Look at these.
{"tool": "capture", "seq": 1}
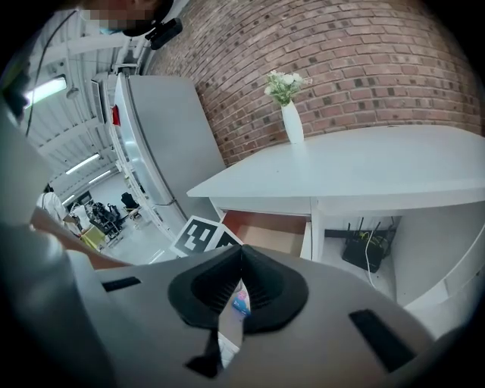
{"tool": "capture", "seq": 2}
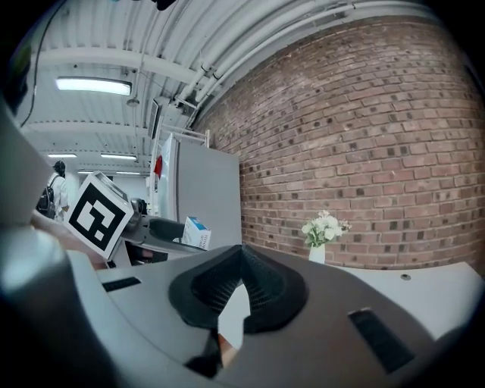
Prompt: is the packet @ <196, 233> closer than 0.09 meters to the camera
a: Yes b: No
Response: b

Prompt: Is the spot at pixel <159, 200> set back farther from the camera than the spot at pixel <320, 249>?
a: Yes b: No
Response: a

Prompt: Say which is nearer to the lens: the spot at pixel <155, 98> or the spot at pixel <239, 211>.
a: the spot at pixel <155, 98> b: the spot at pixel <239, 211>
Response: b

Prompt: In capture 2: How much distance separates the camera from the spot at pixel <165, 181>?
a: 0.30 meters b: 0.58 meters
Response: b

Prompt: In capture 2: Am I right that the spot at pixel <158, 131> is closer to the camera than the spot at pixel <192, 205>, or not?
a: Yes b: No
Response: b

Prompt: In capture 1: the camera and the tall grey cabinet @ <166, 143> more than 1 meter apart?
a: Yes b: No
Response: b

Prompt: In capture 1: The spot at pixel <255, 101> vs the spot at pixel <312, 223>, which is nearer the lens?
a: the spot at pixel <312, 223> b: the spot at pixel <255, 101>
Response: a

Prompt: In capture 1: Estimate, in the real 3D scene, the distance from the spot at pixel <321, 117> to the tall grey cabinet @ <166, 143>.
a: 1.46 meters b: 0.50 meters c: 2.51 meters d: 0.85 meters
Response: d

